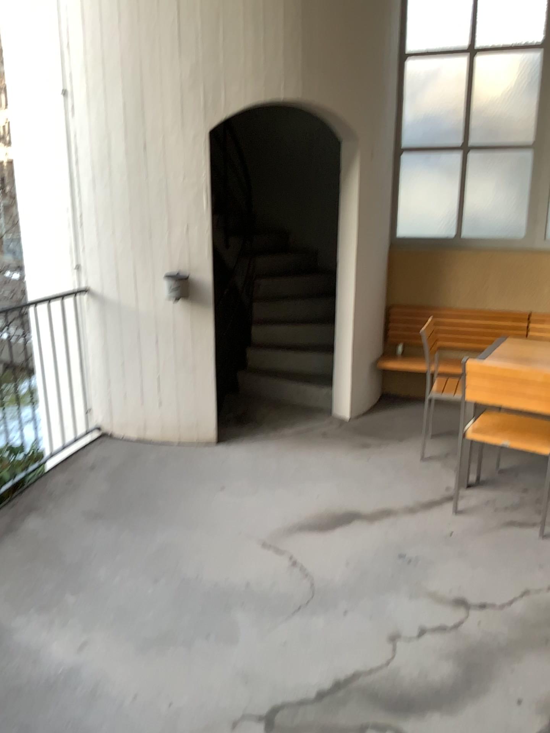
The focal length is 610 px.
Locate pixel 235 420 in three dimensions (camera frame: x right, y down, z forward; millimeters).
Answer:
(-289, 465, 4527)

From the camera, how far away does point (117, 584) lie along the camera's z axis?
8.47 feet

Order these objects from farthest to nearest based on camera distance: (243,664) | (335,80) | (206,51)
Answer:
(335,80) > (206,51) > (243,664)

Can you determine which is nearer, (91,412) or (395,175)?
(91,412)

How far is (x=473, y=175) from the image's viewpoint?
4785mm

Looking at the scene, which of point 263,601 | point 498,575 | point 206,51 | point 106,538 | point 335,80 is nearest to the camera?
point 263,601

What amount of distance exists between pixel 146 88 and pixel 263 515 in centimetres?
254

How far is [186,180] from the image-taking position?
3691 millimetres

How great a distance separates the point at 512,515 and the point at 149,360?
7.78ft

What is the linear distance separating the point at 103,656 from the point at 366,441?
242 centimetres

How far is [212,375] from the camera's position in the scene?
13.1 feet

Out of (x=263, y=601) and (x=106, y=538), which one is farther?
(x=106, y=538)

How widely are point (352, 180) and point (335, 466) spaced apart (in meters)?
1.97

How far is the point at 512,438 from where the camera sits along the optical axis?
2963 mm

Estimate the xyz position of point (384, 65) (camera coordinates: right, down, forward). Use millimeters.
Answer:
(772, -2054, 4270)

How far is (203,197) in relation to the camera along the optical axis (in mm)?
3699

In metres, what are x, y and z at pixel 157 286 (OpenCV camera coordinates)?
(-0.74, -0.46, 3.88)

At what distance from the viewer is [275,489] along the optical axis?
3.47 m

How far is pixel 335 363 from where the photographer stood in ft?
15.1

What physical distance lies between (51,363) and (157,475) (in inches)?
50.0

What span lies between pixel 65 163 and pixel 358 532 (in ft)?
9.45

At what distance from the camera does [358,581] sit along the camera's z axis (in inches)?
104

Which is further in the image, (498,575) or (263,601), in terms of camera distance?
(498,575)
